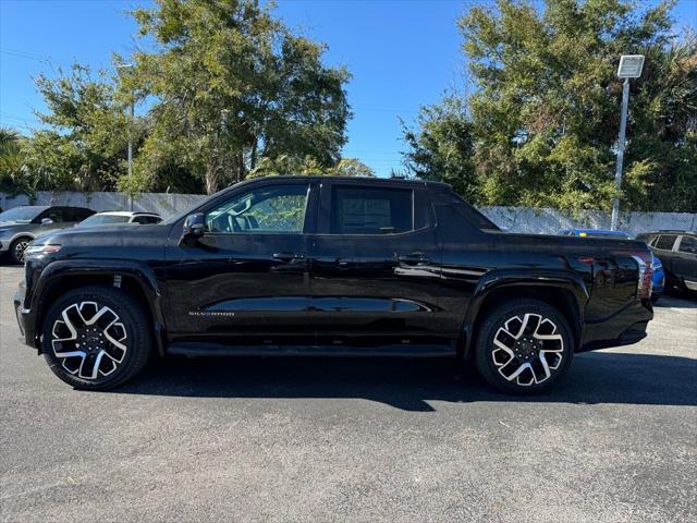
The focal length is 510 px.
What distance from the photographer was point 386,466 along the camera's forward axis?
3303 millimetres

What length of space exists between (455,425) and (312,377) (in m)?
1.57

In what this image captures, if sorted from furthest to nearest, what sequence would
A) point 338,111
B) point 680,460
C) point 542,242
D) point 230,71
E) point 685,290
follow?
point 338,111
point 230,71
point 685,290
point 542,242
point 680,460

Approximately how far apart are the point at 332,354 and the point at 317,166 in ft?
42.8

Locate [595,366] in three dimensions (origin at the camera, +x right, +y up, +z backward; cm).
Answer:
(279, -119, -577)

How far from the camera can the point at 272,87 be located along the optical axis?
56.1 feet

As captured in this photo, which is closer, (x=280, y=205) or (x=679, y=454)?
(x=679, y=454)

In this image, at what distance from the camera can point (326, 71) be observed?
1817cm

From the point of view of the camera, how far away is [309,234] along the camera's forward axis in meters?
4.43

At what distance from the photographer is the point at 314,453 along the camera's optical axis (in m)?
3.44

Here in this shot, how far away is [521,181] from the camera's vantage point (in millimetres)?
17844

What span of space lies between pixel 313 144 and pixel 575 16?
971cm

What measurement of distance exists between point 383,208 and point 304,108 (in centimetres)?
1447

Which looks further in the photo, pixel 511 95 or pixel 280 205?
pixel 511 95

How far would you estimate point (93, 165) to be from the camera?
21172mm

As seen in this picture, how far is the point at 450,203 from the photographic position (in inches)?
183

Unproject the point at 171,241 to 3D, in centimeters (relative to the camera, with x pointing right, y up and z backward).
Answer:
(-150, 17, -432)

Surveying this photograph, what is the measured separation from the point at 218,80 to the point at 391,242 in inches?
533

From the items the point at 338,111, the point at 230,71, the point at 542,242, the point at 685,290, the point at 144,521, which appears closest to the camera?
the point at 144,521

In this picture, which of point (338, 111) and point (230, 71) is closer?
point (230, 71)

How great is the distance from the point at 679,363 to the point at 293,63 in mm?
15281

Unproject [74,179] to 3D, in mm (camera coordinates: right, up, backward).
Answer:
(-11317, 3397, -21031)

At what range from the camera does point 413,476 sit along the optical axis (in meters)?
3.20
